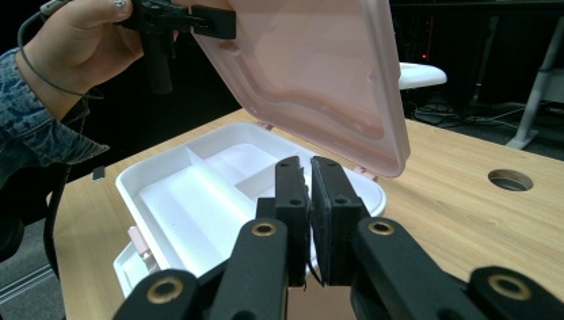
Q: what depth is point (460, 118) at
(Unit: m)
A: Roughly 1.899 meters.
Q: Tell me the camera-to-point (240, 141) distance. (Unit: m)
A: It's about 0.355 meters away.
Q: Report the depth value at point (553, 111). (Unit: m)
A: It's 1.768 meters away.
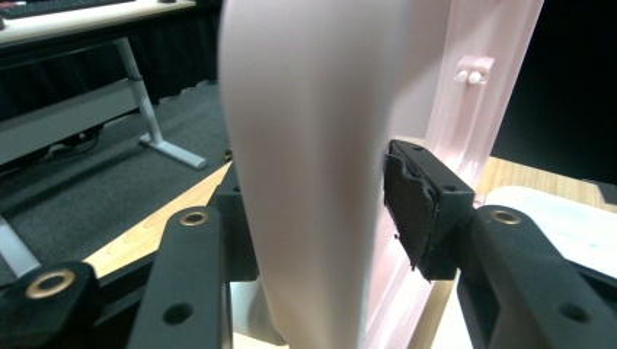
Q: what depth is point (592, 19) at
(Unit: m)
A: Roughly 0.519 meters.
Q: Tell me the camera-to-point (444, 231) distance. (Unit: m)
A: It's about 0.081 meters away.
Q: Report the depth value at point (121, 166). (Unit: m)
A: It's 1.642 meters away.
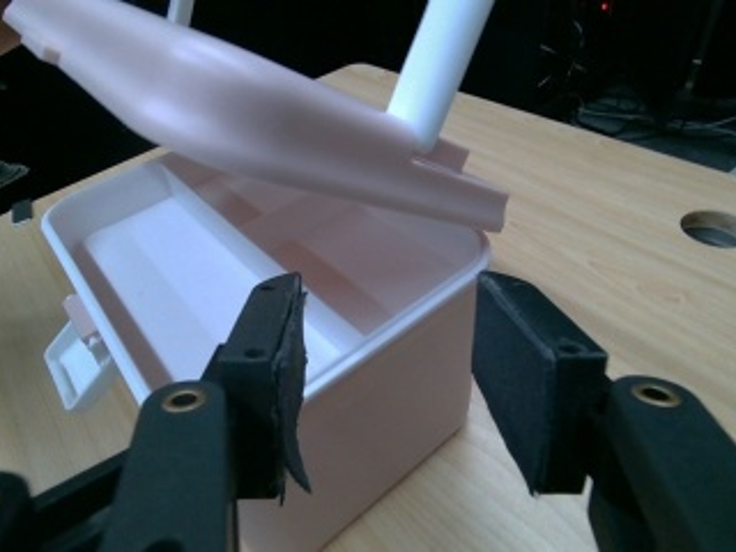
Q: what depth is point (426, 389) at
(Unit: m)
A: Roughly 0.237 meters.
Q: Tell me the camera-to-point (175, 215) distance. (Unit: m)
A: It's about 0.307 meters away.
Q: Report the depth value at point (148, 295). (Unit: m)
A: It's 0.259 meters away.
